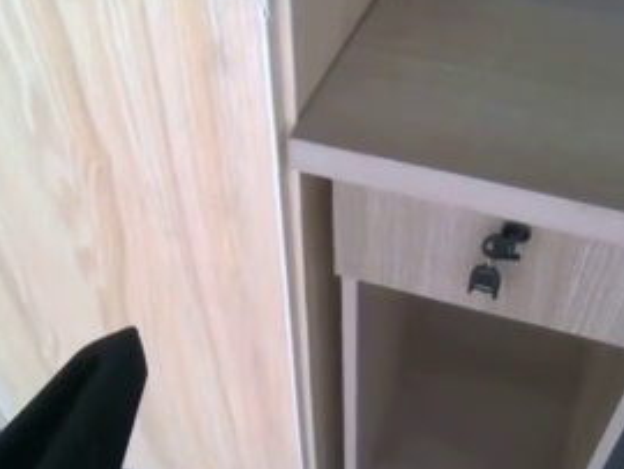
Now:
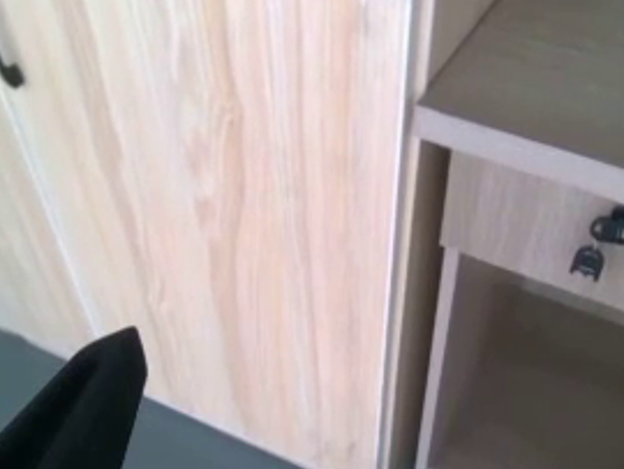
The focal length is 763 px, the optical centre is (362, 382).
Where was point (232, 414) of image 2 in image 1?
[150, 460]
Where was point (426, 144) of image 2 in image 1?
[305, 176]
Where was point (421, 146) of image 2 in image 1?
[301, 179]
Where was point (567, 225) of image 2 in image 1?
[459, 245]
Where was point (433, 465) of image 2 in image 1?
out of view
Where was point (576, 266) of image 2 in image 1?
[473, 285]
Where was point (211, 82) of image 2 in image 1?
[70, 129]
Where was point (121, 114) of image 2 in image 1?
out of view
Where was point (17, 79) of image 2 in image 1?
out of view
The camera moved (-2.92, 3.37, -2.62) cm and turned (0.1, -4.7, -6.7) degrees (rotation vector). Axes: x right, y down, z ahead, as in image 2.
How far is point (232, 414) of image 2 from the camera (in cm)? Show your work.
Match in image 1: (150, 460)
Lens distortion: small
Corrected for the turn = (150, 460) rotated by (-0.1, 4.7, 6.7) degrees = (208, 439)
Disparity in y = 439 - 414 = 25 px
Pixels from centre = 439 - 382 = 57 px
Depth = (focal length × move down - pixels from centre × move ahead) / disparity = (763 × 3.37 - 57 × (-2.62)) / 25 = (2571.31 - (-149.34)) / 25 = 2720.65 / 25 = 108.8 cm
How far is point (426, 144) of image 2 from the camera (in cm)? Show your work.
Match in image 1: (305, 176)
Lens distortion: small
Corrected for the turn = (305, 176) rotated by (-0.1, 4.7, 6.7) degrees = (392, 176)
Disparity in x = 392 - 426 = -34 px
Pixels from centre = 392 - 362 = 30 px
Depth = (focal length × move right - pixels from centre × move ahead) / disparity = (763 × (-2.92) - 30 × (-2.62)) / (-34) = (-2227.96 - (-78.6)) / (-34) = -2149.36 / (-34) = 63.2 cm
